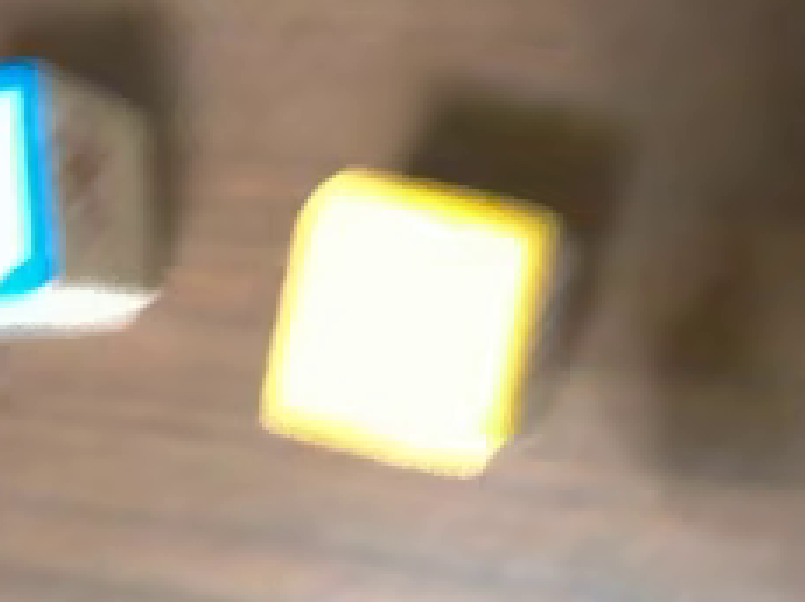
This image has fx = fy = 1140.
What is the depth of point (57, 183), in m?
0.15
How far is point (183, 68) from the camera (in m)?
0.17
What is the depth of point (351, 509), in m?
0.17
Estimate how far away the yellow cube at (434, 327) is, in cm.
14.0
